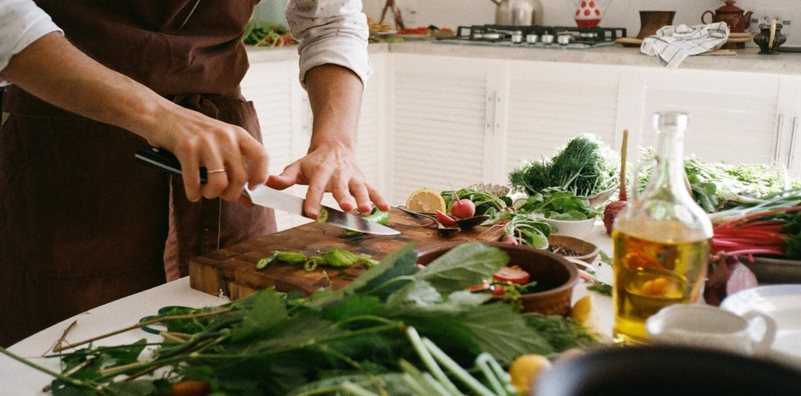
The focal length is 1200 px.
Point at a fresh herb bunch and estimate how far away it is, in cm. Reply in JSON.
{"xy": [571, 169], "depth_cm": 186.3}
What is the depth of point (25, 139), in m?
1.80
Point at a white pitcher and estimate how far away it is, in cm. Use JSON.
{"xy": [712, 328], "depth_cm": 108.6}
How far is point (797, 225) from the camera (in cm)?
144.9
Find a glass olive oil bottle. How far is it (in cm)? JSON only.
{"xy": [659, 238], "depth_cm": 121.7}
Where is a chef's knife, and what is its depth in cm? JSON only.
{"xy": [266, 196], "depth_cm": 148.9}
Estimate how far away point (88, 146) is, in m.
1.79
